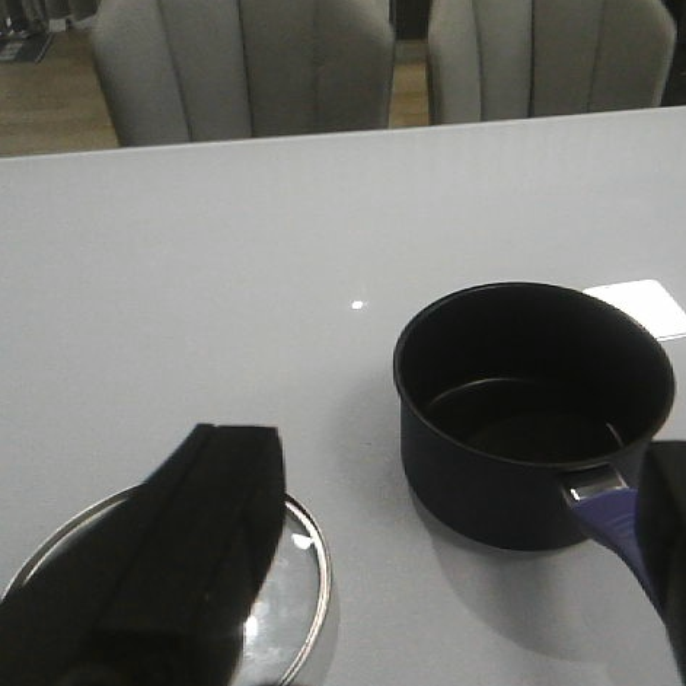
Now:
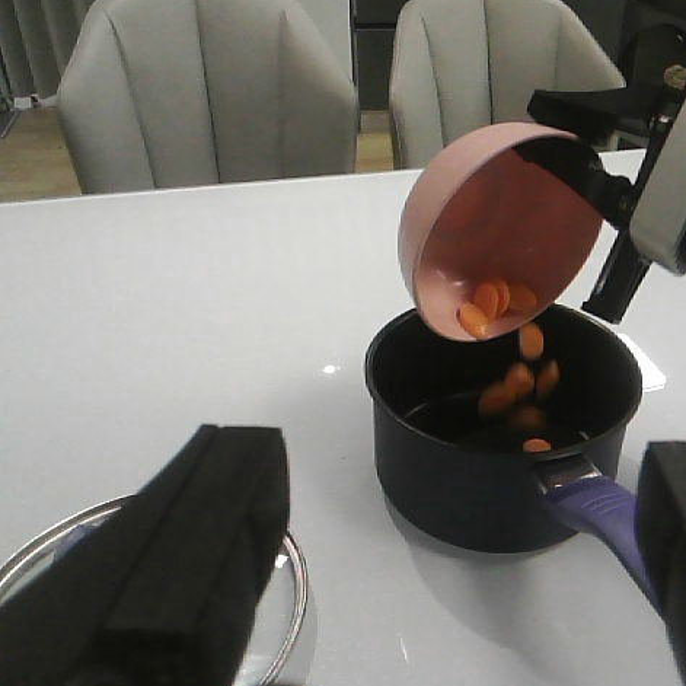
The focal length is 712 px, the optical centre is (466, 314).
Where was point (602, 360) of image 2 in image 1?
[633, 358]
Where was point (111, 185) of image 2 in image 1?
[145, 133]
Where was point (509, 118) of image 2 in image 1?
[550, 62]
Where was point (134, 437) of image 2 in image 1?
[168, 413]
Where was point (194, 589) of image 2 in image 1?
on the gripper
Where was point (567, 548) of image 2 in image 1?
[588, 549]
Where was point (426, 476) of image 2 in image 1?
[450, 477]
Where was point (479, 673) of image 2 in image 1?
[496, 673]
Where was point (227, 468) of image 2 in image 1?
on the gripper
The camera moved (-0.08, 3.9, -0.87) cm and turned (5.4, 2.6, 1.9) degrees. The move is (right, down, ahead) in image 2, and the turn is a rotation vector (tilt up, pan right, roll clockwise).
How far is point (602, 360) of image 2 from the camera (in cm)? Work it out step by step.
In image 1: (633, 358)
Lens distortion: small
With the camera's turn undone = (633, 358) rotated by (-5.4, -2.6, -1.9) degrees = (603, 420)
Shift in y = 420 - 360 = 60 px
Pixels from centre = 420 - 314 = 106 px
Depth = (focal length * move down - pixels from centre * move ahead) / shift = (712 * 3.9 - 106 * (-0.87)) / 60 = (2776.8 - (-92.22)) / 60 = 2869.02 / 60 = 47.8 cm
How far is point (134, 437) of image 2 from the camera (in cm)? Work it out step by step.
In image 1: (168, 413)
Lens distortion: small
With the camera's turn undone = (168, 413) rotated by (-5.4, -2.6, -1.9) degrees = (128, 496)
Shift in y = 496 - 437 = 59 px
Pixels from centre = 496 - 314 = 182 px
Depth = (focal length * move down - pixels from centre * move ahead) / shift = (712 * 3.9 - 182 * (-0.87)) / 59 = (2776.8 - (-158.34)) / 59 = 2935.14 / 59 = 49.7 cm
